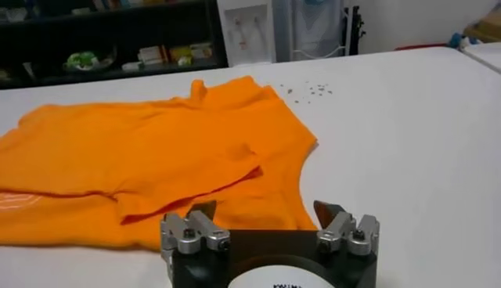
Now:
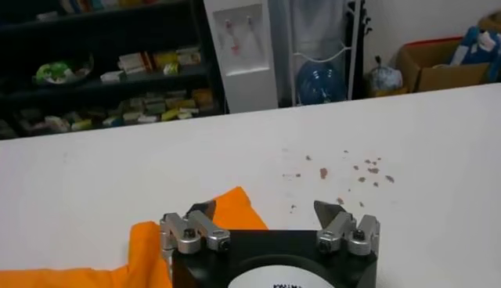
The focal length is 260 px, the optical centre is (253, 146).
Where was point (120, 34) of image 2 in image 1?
[142, 30]
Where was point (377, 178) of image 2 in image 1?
[322, 92]
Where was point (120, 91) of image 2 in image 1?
hidden
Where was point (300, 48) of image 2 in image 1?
[301, 47]
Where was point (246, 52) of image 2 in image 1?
[252, 48]
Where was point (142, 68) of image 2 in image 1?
[159, 60]
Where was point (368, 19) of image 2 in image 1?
[361, 23]
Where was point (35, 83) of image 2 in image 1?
[65, 69]
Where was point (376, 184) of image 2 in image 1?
[320, 95]
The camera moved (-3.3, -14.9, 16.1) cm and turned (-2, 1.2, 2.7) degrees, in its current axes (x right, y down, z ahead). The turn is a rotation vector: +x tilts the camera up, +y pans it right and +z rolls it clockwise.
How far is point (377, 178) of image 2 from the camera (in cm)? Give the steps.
Match in image 1: (322, 92)
Lens distortion: small
Corrected for the turn = (322, 92) rotated by (2, -1.2, -2.7) degrees = (314, 80)
Parallax in y = 80 - 178 = -98 px
Pixels from centre = 80 - 146 = -66 px
Depth = (focal length * move down - pixels from centre * move ahead) / parallax = (260 * (-14.9) - (-66) * 16.1) / (-98) = (-3874 - (-1062.6)) / (-98) = -2811.4 / (-98) = 28.7 cm
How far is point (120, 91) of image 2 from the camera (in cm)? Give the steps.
Match in image 1: hidden, so can't triangulate
Estimated depth ≈ 181.2 cm
